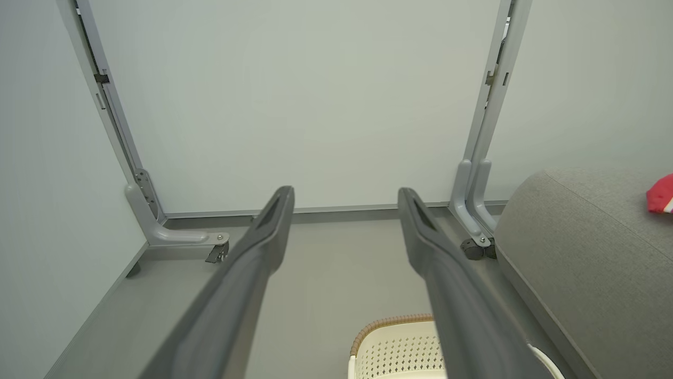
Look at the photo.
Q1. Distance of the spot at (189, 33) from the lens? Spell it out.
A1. fifty-eight centimetres

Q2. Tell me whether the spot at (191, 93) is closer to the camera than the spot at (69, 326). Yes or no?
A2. no

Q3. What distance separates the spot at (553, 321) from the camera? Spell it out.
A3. forty-nine centimetres

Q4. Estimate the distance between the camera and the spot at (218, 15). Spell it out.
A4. fifty-six centimetres

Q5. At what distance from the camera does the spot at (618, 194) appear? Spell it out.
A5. forty-four centimetres

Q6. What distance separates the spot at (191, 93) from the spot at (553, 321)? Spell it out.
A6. ninety-four centimetres

